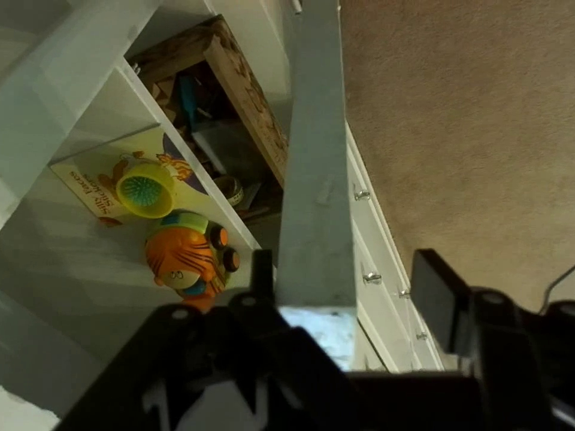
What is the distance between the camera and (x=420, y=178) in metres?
1.25

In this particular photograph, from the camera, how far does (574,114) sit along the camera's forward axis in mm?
1091

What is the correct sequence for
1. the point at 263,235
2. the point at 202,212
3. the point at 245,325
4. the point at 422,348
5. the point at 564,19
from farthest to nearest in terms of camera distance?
the point at 422,348, the point at 564,19, the point at 263,235, the point at 202,212, the point at 245,325

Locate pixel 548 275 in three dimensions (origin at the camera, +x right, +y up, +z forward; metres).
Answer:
(0.859, -0.197, 1.492)

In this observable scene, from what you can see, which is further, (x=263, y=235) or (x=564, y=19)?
(x=564, y=19)

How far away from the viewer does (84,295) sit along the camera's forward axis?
1.978 ft

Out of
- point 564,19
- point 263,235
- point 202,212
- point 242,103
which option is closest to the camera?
point 202,212

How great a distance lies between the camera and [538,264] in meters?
1.46

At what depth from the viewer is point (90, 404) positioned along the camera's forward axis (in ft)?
0.27

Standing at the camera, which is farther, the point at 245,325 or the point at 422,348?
the point at 422,348

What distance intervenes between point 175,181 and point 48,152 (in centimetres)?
20.9

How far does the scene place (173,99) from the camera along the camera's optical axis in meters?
0.66

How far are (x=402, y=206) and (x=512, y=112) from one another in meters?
0.38

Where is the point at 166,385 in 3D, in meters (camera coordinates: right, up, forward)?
(-0.026, -0.037, 0.094)

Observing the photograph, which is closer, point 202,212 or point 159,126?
point 159,126

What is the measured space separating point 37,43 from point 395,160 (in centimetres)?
104.7

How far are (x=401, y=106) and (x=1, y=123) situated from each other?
1003 millimetres

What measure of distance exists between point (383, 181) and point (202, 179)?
0.89 meters

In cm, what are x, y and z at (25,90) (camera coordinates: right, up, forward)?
(-14.4, 6.9, 23.6)

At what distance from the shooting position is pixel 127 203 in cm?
43.4

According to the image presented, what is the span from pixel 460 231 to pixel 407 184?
26.7cm

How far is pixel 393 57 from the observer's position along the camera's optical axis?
101.5 cm

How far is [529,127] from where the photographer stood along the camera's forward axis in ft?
3.68
